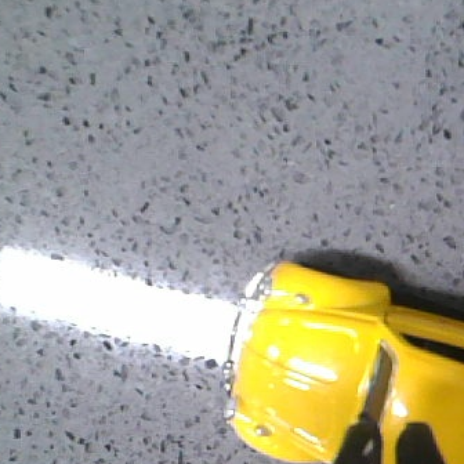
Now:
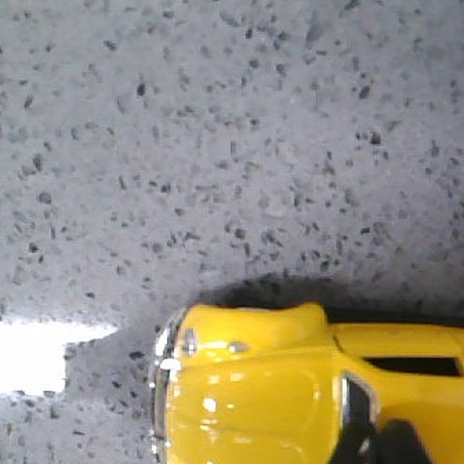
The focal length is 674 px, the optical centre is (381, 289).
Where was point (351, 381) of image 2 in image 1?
moved
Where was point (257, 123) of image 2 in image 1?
out of view
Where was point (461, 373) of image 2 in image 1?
moved
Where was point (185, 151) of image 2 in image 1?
out of view
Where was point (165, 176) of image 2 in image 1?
out of view
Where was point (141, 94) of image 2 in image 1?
out of view
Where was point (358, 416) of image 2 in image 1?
moved
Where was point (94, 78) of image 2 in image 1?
out of view
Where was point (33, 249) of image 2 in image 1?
out of view
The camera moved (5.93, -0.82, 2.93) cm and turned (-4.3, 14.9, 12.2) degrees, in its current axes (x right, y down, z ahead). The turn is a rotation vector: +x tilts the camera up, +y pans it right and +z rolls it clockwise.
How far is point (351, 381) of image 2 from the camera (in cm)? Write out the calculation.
In image 1: it moved, so can't triangulate
Depth ≈ 12.4 cm
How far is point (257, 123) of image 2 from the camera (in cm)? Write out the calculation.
In image 1: out of view, so can't triangulate
Depth ≈ 15.3 cm
